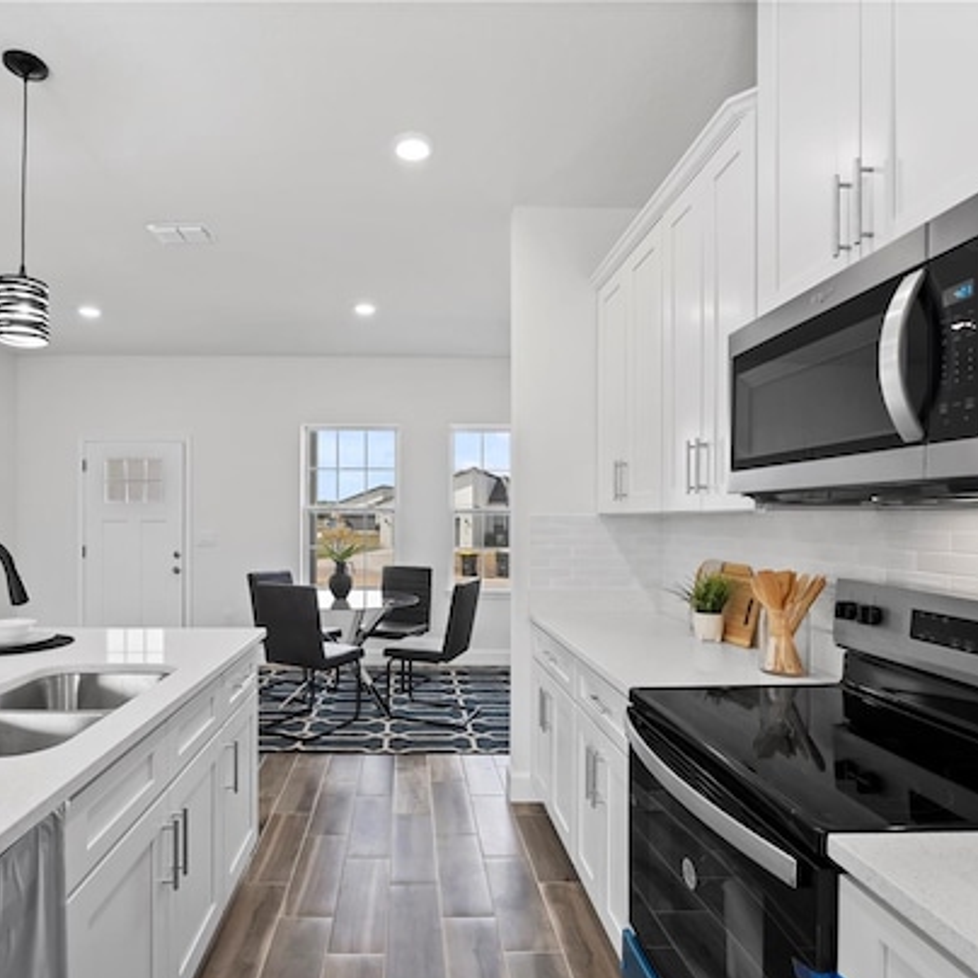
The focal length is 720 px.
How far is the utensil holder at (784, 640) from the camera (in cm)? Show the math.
Opposite edges: (786, 605), (782, 677)
True size ≈ 19.3 cm
Size in pixels = √((786 − 782)² + (677 − 605)²) = 72 px
Depth = focal length × true size / size in pixels = 720 × 19.3 / 72 = 193.0 cm
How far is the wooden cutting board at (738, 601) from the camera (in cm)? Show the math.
Opposite edges: (715, 559), (750, 648)
True size ≈ 32.2 cm
Size in pixels = √((750 − 715)² + (648 − 559)²) = 96 px
Depth = focal length × true size / size in pixels = 720 × 32.2 / 96 = 241.5 cm
